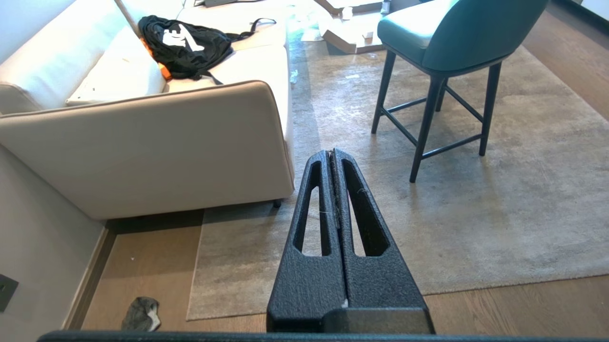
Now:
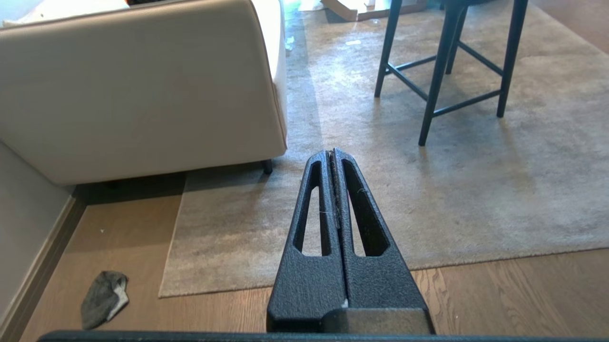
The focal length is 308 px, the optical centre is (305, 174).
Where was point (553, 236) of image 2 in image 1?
[521, 269]
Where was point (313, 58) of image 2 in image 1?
[315, 91]
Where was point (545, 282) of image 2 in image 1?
[511, 310]
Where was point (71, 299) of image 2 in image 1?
[111, 321]
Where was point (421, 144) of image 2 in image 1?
[412, 181]
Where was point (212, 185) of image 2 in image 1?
[228, 217]
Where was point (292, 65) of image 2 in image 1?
[296, 99]
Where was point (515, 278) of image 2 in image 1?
[487, 306]
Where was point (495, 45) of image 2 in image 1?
[481, 82]
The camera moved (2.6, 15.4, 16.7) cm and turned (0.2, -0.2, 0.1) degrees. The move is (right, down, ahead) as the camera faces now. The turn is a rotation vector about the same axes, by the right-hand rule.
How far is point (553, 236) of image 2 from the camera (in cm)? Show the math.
Match in image 1: (521, 269)
Lens distortion: small
Without the rotation = (521, 269) rotated by (-0.2, 0.2, -0.1) degrees = (523, 270)
Parallax in y = 270 - 236 = 34 px
Pixels from centre = 270 - 174 = 96 px
Depth = (focal length * move down - pixels from centre * move ahead) / parallax = (308 * 15.4 - 96 * 16.7) / 34 = (4743.2 - 1603.2) / 34 = 3140 / 34 = 92.4 cm
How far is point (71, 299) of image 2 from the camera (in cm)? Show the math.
Match in image 1: (111, 321)
Lens distortion: small
Without the rotation = (111, 321) rotated by (-0.2, 0.2, -0.1) degrees = (112, 322)
Parallax in x = 112 - 71 = 41 px
Pixels from centre = 112 - 305 = -193 px
Depth = (focal length * move right - pixels from centre * move ahead) / parallax = (308 * 2.6 - (-193) * 16.7) / 41 = (800.8 - (-3223.1)) / 41 = 4023.9 / 41 = 98.1 cm
